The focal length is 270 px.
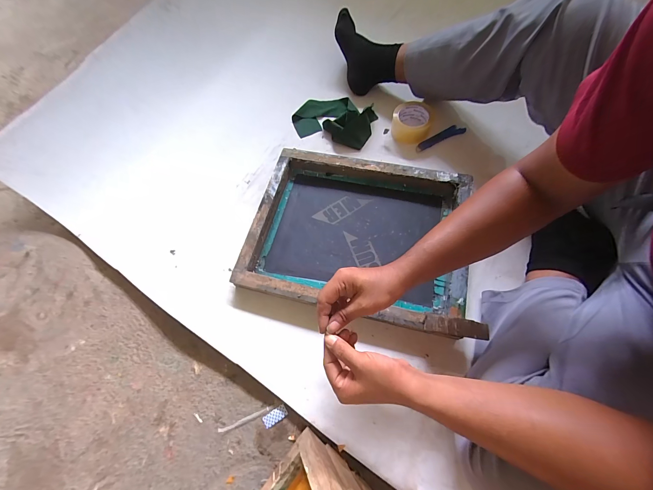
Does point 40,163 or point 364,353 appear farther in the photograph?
point 40,163

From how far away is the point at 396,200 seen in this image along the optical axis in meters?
0.636

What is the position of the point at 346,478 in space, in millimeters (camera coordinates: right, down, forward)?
(29, 338, 398)

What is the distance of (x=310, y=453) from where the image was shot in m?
0.425

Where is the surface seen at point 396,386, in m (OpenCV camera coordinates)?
(0.086, 0.173, 0.338)

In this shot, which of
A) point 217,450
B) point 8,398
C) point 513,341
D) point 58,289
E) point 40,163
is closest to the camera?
point 513,341

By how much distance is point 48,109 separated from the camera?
713 mm

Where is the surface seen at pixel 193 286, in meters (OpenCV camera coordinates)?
(-0.287, 0.090, 0.595)

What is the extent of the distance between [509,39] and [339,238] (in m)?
0.485

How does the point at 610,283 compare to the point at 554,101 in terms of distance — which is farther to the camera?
the point at 554,101

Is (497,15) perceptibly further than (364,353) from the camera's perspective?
Yes

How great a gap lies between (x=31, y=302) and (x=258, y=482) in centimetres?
63.8

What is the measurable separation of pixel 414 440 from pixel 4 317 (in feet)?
2.947

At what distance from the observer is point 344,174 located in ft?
2.156

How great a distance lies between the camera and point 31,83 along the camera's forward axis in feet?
3.086

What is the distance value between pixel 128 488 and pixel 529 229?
774mm

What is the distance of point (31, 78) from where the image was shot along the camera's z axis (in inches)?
37.41

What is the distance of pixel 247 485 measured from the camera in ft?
1.542

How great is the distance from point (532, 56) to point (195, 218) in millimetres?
752

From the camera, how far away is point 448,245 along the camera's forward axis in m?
0.395

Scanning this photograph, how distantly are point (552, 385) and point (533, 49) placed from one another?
546 mm

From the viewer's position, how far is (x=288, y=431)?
496 millimetres

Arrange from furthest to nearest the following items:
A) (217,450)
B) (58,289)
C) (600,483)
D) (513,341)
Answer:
(58,289) > (217,450) > (513,341) > (600,483)
